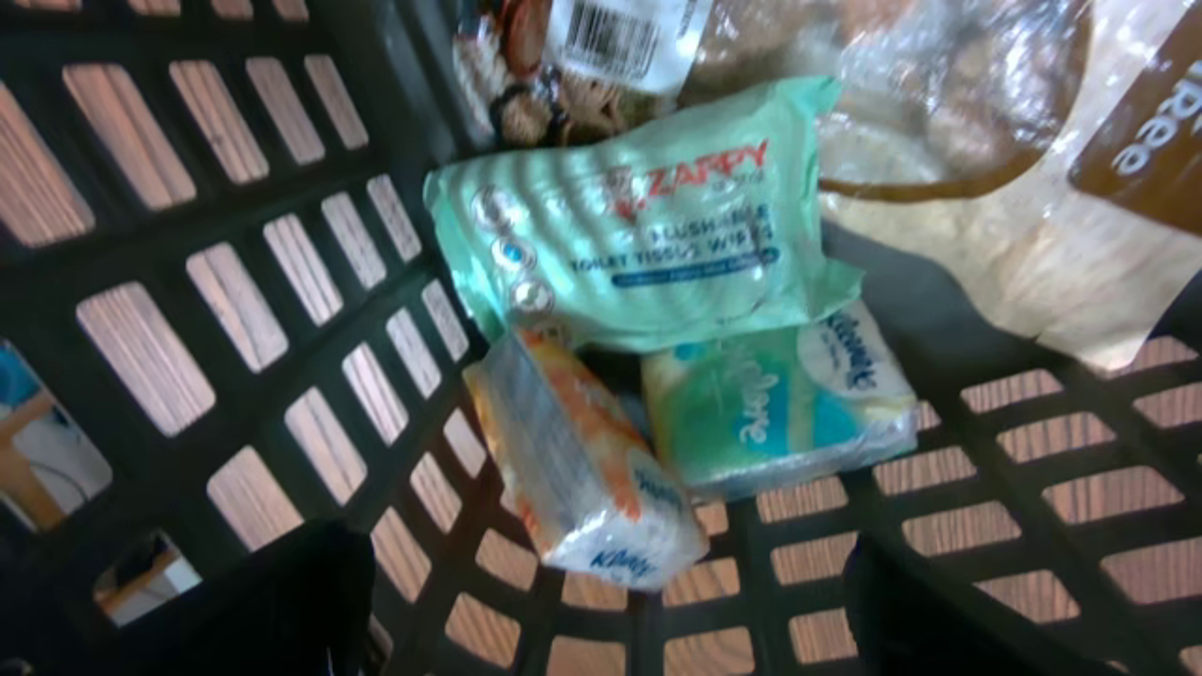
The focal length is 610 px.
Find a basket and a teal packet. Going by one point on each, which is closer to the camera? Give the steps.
Basket: at (201, 404), depth ≈ 11.1 cm
Teal packet: at (631, 243), depth ≈ 17.5 cm
Depths: 11.1 < 17.5
Answer: basket
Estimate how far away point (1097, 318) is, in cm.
18.4
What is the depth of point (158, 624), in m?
0.061
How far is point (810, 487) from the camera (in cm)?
18.6
